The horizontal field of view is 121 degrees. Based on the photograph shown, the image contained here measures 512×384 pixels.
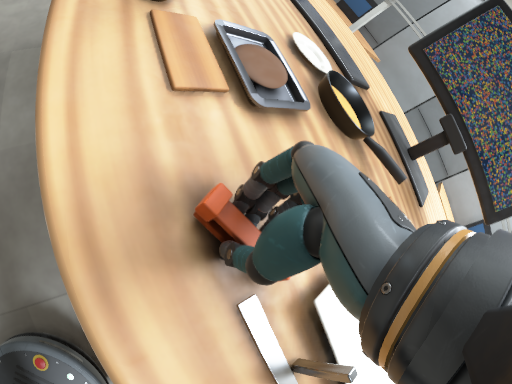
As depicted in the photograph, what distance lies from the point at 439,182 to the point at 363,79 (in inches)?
93.21

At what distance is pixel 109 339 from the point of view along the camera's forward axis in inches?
4.54

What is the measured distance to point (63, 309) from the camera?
0.582m

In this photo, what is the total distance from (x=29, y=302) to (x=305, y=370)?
0.908 metres

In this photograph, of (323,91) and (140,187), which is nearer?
(140,187)

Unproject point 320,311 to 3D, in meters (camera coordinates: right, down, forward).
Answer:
(0.060, 0.110, 0.201)

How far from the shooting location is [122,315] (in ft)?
0.418

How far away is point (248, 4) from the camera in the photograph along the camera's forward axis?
0.398 m

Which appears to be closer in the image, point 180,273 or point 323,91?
point 180,273

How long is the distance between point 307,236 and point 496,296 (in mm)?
74

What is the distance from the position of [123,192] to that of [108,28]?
0.189 m

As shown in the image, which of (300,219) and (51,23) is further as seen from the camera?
(51,23)

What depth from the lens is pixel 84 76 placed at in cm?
15.8

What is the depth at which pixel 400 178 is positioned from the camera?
0.377 meters

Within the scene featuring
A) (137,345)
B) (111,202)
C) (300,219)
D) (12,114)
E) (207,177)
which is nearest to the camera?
(300,219)

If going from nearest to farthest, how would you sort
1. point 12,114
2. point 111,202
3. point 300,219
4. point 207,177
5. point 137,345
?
point 300,219 < point 137,345 < point 111,202 < point 207,177 < point 12,114

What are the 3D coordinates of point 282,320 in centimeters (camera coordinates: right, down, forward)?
(2.4, 11.8, 20.1)

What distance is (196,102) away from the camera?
22.7 centimetres

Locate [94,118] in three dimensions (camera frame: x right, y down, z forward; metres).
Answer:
(-0.128, -0.058, 0.157)

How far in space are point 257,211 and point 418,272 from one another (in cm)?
15.1

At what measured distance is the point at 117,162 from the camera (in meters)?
0.160

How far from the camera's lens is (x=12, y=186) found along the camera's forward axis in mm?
578

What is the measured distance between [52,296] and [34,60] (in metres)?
1.090
